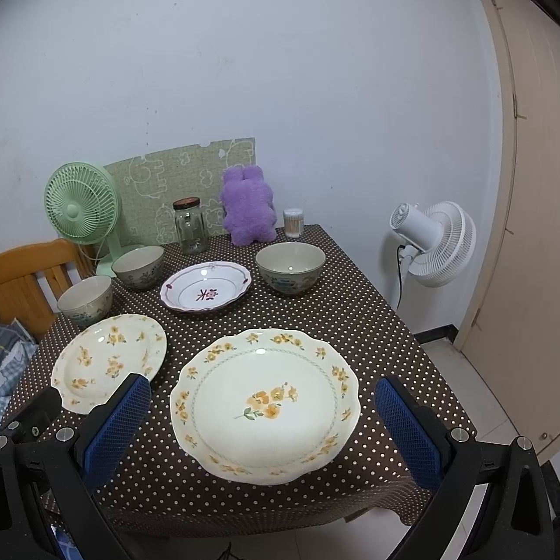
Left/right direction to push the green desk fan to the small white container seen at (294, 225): right.
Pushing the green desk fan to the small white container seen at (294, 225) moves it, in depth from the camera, farther
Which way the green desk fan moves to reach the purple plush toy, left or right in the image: right.
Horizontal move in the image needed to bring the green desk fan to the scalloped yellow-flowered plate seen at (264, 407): right.
